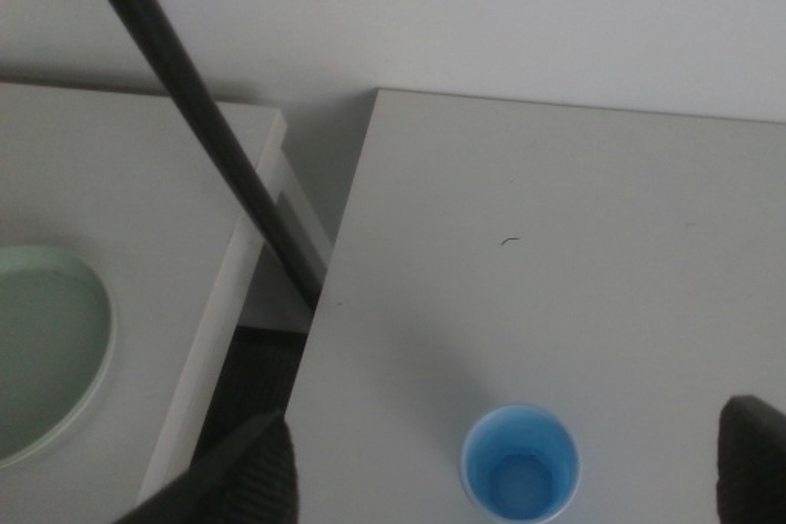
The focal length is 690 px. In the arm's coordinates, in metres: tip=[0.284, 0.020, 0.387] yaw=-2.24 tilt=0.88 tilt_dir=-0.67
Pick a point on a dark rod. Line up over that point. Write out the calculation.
Dark rod: pixel (215, 139)
Spot straight below the gripper: below the picture
Error right in the picture: about -0.170 m
Error up in the picture: about 0.253 m
Picture right, in the arm's axes = (cos(yaw), sin(yaw)) = (cos(-2.24), sin(-2.24)) = (-0.620, -0.784)
Picture up, in the arm's axes = (-sin(yaw), cos(yaw)) = (0.784, -0.620)
Move = error right * picture right + error up * picture up = -0.170 * (-0.620, -0.784) + 0.253 * (0.784, -0.620) = (0.304, -0.024) m
Goal = tip + move = (0.284, 0.020) + (0.304, -0.024) = (0.588, -0.004) m
Length of the move = sqrt(0.304^2 + (-0.024)^2) = 0.305 m
Already lined up (within 0.02 m)? 0.305 >= 0.02, so no
